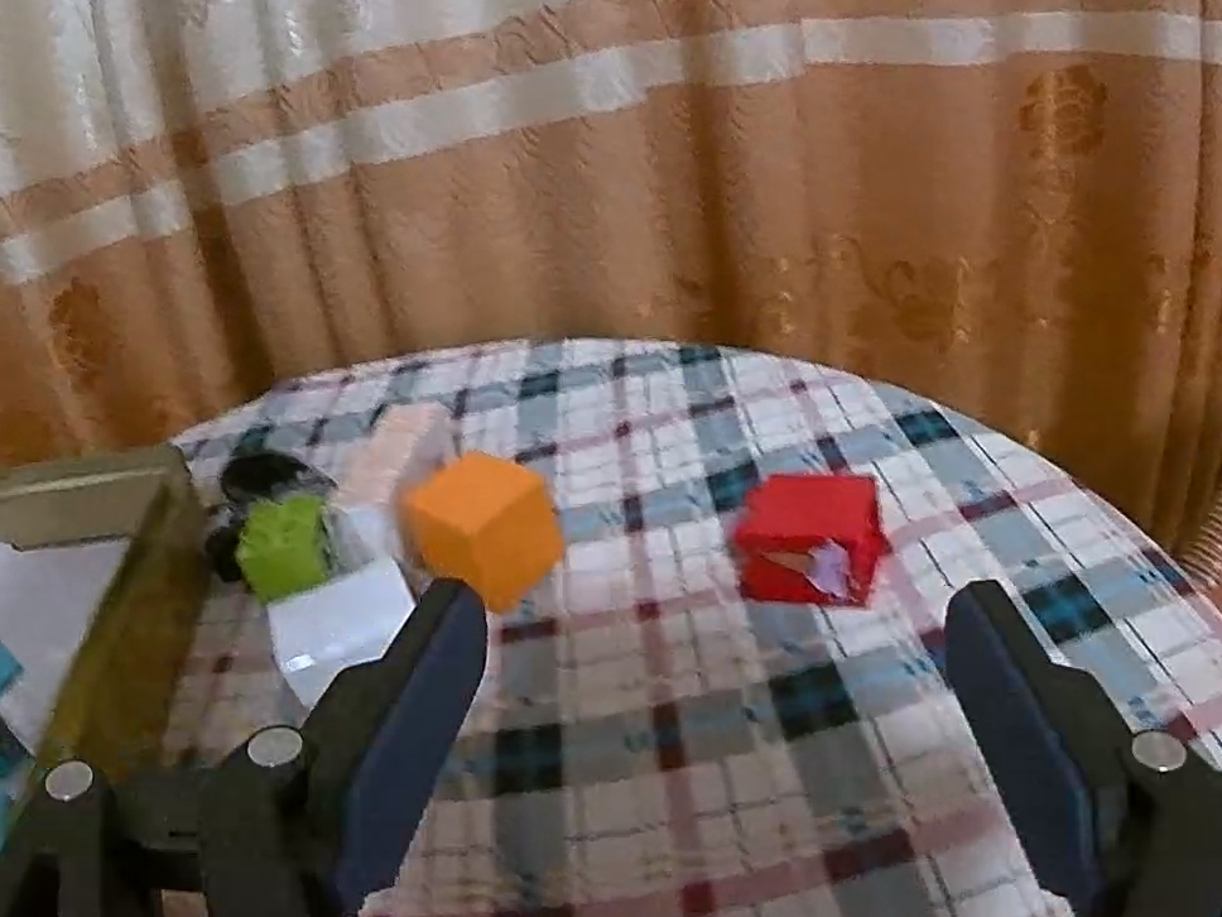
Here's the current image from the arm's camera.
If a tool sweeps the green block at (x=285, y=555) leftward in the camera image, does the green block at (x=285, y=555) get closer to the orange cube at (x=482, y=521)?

No

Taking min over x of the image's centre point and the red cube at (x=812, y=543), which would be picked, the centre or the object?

The centre

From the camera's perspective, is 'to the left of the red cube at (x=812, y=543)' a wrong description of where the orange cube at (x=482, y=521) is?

No

